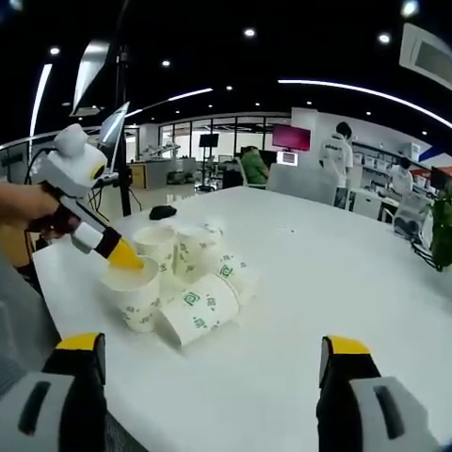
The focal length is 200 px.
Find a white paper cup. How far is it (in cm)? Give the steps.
Position in the image: (217, 261)
Endpoints: (205, 250), (255, 293)
Size in the image = sqrt((255 - 205)**2 + (293 - 250)**2) = 66 px
Physical size ~ 10.3 cm
Depth = focal length * physical size / size in the image = 200 * 10.3 / 66 = 31.2 cm
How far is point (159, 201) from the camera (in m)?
3.572
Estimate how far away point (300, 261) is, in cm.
42.1
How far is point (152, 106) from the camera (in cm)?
438.8
